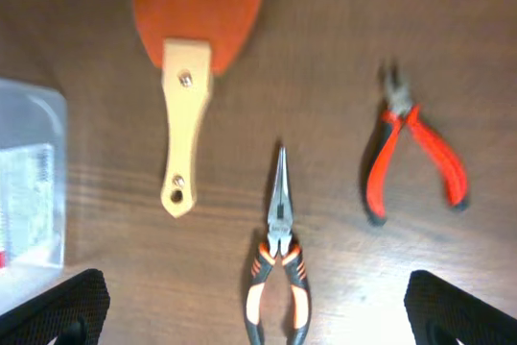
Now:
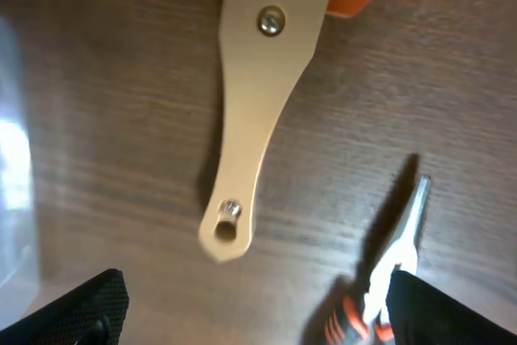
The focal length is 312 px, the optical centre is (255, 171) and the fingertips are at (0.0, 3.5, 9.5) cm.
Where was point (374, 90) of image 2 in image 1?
[248, 107]
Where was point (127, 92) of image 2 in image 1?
[121, 125]
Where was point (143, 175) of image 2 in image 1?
[130, 172]
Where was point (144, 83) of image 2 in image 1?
[130, 119]
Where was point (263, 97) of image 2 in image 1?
[186, 115]
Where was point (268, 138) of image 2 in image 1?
[191, 136]
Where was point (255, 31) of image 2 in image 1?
[179, 85]
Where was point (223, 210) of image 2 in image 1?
[173, 183]
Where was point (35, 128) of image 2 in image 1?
[70, 151]
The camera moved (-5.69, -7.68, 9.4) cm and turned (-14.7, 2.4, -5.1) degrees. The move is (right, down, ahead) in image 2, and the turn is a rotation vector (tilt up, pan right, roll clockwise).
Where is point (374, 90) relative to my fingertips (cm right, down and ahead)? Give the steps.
Same point in image 1: (248, 107)
Lens distortion: small
Without the rotation = (248, 107) rotated by (14.7, -2.4, 5.1) degrees = (244, 16)
Disparity in x = 244 − 374 = -130 px
Pixels from centre = 244 − 255 = -11 px
Depth = (focal length × move right − pixels from centre × move ahead) ÷ disparity = (312 × (-5.69) − (-11) × 9.4) ÷ (-130) = (-1775.28 − (-103.4)) ÷ (-130) = -1671.88 ÷ (-130) = 12.9 cm
Right of the camera = (x − centre x) × depth ÷ focal length = (374 − 255) × 12.9 ÷ 312 = 4.9 cm
Down from the camera = (y − centre y) × depth ÷ focal length = (90 − 171) × 12.9 ÷ 312 = -3.3 cm
Offset = (right, down, depth) − fingertips = (4.9, -3.3, 12.9) − (0.0, 3.5, 9.5) = (4.9, -6.8, 3.4) cm
Between the fingers? no
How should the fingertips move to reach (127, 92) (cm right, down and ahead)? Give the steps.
Same point in image 1: (121, 125)
Lens distortion: small
Without the rotation = (121, 125) rotated by (14.7, -2.4, 5.1) degrees = (102, 22)
Disparity in y = 22 − 92 = -70 px
Pixels from centre = 22 − 171 = -149 px
Depth = (focal length × move down − pixels from centre × move ahead) ÷ disparity = (312 × (-7.68) − (-149) × 9.4) ÷ (-70) = (-2396.16 − (-1400.6)) ÷ (-70) = -995.56 ÷ (-70) = 14.2 cm
Right of the camera = (x − centre x) × depth ÷ focal length = (127 − 255) × 14.2 ÷ 312 = -5.8 cm
Down from the camera = (y − centre y) × depth ÷ focal length = (92 − 171) × 14.2 ÷ 312 = -3.6 cm
Offset = (right, down, depth) − fingertips = (-5.8, -3.6, 14.2) − (0.0, 3.5, 9.5) = (-5.8, -7.1, 4.7) cm
Between the fingers? no
